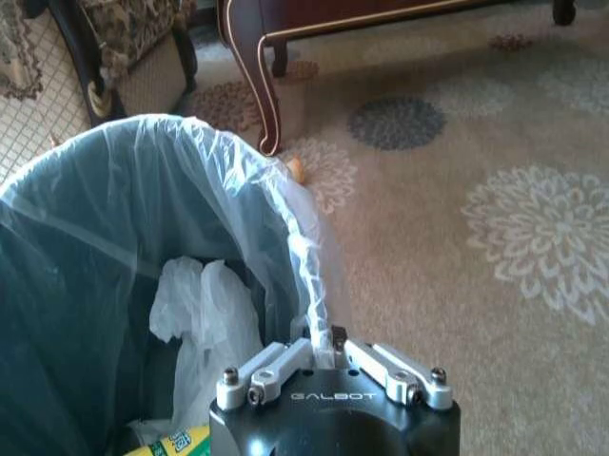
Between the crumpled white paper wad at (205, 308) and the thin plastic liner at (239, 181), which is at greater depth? crumpled white paper wad
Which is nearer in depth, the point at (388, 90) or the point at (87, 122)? point at (87, 122)
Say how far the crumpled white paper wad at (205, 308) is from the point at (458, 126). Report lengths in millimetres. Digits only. 1066
